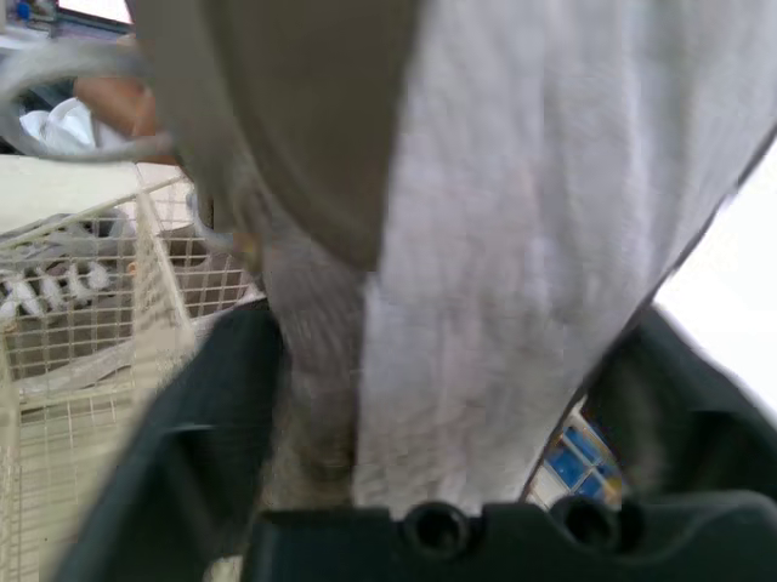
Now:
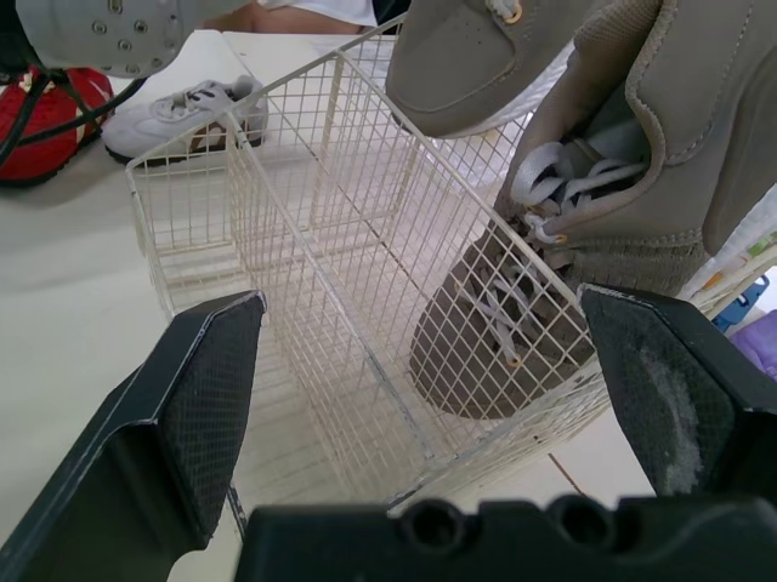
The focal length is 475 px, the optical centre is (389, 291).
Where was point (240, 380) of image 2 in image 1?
on the gripper
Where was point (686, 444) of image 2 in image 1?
on the gripper
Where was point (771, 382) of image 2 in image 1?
on the gripper
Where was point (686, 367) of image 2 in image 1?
on the gripper
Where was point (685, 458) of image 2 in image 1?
on the gripper
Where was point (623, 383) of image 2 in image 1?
on the gripper
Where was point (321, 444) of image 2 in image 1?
out of view
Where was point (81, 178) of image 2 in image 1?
out of view
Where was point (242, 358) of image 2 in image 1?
on the gripper
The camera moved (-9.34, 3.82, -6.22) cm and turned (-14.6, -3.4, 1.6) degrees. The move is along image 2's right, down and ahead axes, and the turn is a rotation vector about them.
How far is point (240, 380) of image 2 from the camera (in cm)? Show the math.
Match in image 1: it moves with the camera, so can't triangulate
Depth by eye ≈ 8.7 cm
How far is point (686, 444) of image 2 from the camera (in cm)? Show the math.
Match in image 1: it moves with the camera, so can't triangulate
Depth by eye ≈ 6.6 cm
